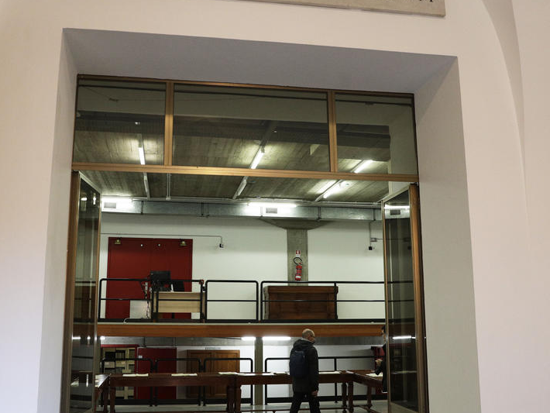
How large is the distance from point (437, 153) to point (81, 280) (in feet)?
10.1

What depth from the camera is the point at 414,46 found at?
180 inches

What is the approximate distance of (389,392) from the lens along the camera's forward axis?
559cm

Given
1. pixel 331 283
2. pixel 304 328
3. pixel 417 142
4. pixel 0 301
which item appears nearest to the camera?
pixel 0 301

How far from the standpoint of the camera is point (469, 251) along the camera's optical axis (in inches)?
172

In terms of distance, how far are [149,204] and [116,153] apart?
11.2m

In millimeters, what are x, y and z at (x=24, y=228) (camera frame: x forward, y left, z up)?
(3777, 1617, -140)

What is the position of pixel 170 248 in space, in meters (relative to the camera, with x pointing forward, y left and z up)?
(16.20, 2.88, -1.14)

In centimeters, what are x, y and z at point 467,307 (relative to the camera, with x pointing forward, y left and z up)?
(438, -139, -73)

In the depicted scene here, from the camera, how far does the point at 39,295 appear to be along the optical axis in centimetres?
371

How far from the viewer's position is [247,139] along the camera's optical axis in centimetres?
503

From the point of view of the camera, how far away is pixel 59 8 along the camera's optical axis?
409 centimetres

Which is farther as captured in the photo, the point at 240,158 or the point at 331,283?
the point at 331,283

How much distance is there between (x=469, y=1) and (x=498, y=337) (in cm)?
259

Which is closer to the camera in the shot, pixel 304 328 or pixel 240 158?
pixel 240 158

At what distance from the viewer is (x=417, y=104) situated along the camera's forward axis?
5.28 meters

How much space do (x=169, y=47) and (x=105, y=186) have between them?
29.8 ft

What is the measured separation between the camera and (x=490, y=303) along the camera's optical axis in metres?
4.31

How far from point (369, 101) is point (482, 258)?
175cm

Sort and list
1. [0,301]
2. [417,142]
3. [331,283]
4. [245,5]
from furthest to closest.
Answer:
[331,283] → [417,142] → [245,5] → [0,301]

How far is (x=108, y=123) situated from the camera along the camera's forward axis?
471 centimetres

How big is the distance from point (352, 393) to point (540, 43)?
31.2 feet

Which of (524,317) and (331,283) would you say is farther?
(331,283)
